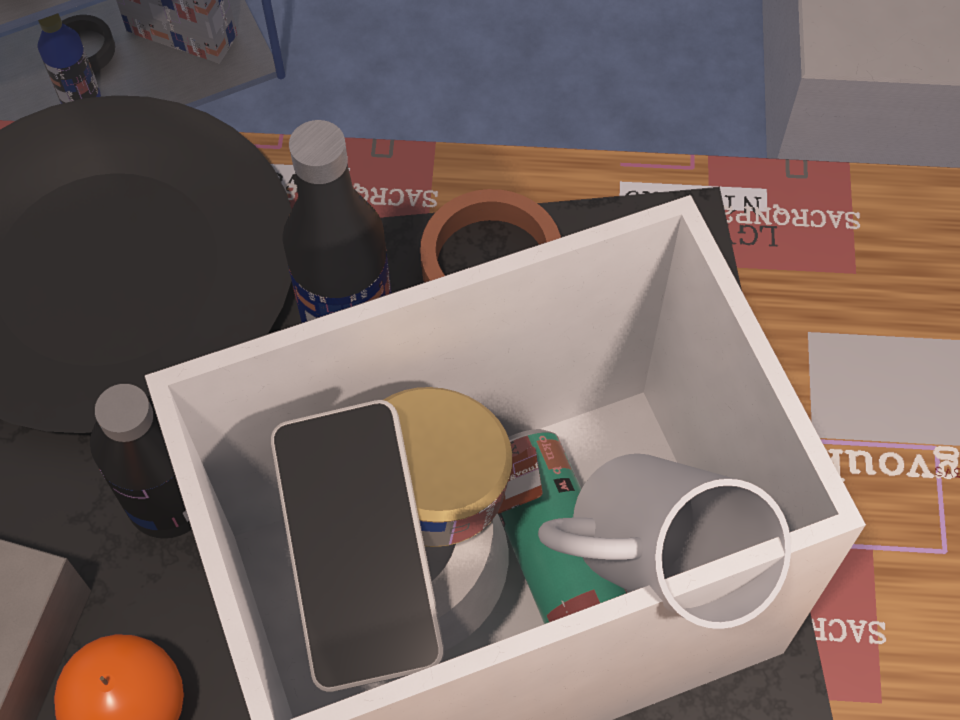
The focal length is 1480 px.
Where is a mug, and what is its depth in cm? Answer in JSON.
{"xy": [692, 539], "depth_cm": 78.4}
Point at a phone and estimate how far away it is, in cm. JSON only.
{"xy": [356, 546], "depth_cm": 75.4}
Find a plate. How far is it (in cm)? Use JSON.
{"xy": [128, 250], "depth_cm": 102.7}
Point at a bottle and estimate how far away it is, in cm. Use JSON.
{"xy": [138, 462], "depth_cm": 84.3}
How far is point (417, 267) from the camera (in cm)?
102.4
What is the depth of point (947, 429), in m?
0.967
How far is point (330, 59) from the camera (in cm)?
226.6
